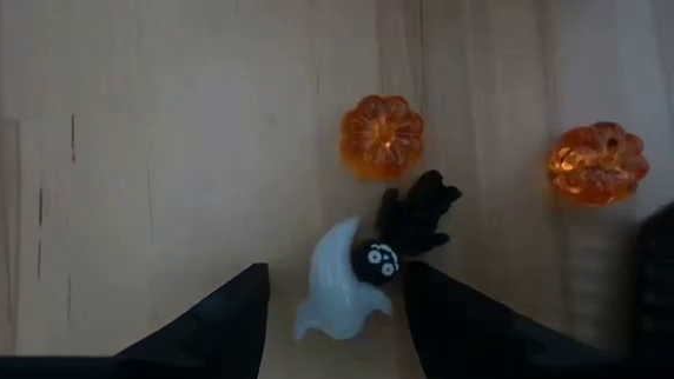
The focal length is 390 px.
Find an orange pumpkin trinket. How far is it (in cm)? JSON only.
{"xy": [599, 166], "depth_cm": 10.2}
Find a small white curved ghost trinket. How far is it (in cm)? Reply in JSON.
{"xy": [345, 299], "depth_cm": 9.9}
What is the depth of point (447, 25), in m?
0.113
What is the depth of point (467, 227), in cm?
11.1
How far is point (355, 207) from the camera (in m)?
0.111
